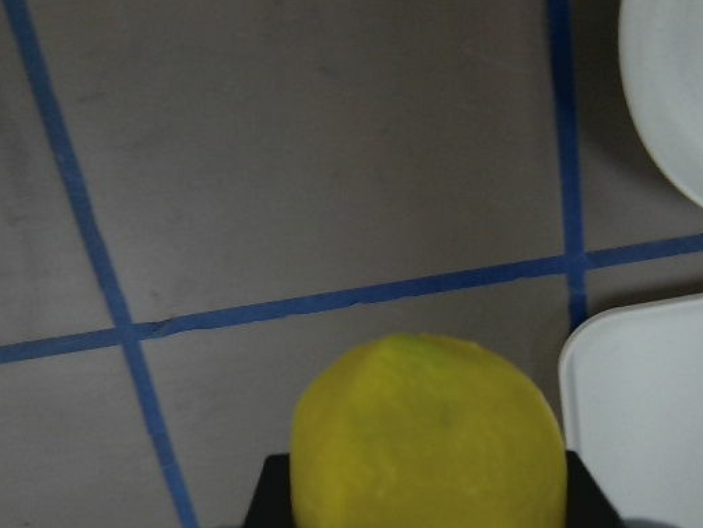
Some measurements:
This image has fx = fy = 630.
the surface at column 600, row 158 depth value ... 30.6 cm
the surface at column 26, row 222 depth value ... 31.5 cm
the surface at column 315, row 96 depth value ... 29.4 cm
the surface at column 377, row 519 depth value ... 10.8 cm
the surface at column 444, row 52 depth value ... 28.7 cm
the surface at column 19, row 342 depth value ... 33.9 cm
